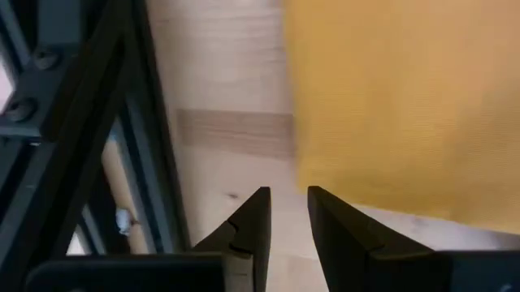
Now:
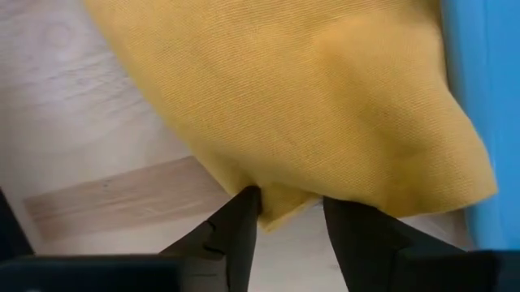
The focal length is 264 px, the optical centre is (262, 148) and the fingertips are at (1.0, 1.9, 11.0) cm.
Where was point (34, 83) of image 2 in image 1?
[216, 20]
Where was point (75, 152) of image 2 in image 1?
[227, 85]
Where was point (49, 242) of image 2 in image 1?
[186, 146]
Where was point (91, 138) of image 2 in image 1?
[243, 77]
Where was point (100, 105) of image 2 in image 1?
[258, 53]
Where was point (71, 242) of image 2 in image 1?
[200, 151]
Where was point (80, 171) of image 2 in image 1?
[225, 101]
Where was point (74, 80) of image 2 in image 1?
[245, 25]
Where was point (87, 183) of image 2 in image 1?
[225, 112]
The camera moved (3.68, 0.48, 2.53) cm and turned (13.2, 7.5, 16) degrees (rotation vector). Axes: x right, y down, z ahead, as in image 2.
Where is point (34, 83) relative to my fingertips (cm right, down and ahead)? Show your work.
In image 1: (216, 20)
Lens distortion: small
Corrected for the turn = (216, 20) rotated by (-13.2, -7.5, -16) degrees = (160, 106)
Parallax in x = 160 − 34 = 126 px
Pixels from centre = 160 − 262 = -102 px
Depth = (focal length × move right − pixels from centre × move ahead) / parallax = (264 × 3.68 − (-102) × 2.53) / 126 = (971.52 − (-258.06)) / 126 = 1229.58 / 126 = 9.8 cm
Right of the camera = (x − centre x) × depth / focal length = (34 − 262) × 9.8 / 264 = -8.5 cm
Down from the camera = (y − centre y) × depth / focal length = (83 − 148) × 9.8 / 264 = -2.4 cm
Offset = (right, down, depth) − fingertips = (-8.5, -2.4, 9.8) − (1.0, 1.9, 11.0) = (-9.5, -4.3, -1.2) cm
Would closing now pinch that exact spot? no
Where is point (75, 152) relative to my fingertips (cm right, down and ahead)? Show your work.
In image 1: (227, 85)
Lens distortion: small
Corrected for the turn = (227, 85) rotated by (-13.2, -7.5, -16) degrees = (185, 162)
Parallax in x = 185 − 75 = 110 px
Pixels from centre = 185 − 262 = -77 px
Depth = (focal length × move right − pixels from centre × move ahead) / parallax = (264 × 3.68 − (-77) × 2.53) / 110 = (971.52 − (-194.81)) / 110 = 1166.33 / 110 = 10.6 cm
Right of the camera = (x − centre x) × depth / focal length = (75 − 262) × 10.6 / 264 = -7.5 cm
Down from the camera = (y − centre y) × depth / focal length = (152 − 148) × 10.6 / 264 = 0.2 cm
Offset = (right, down, depth) − fingertips = (-7.5, 0.2, 10.6) − (1.0, 1.9, 11.0) = (-8.5, -1.7, -0.4) cm
Would closing now pinch that exact spot? no
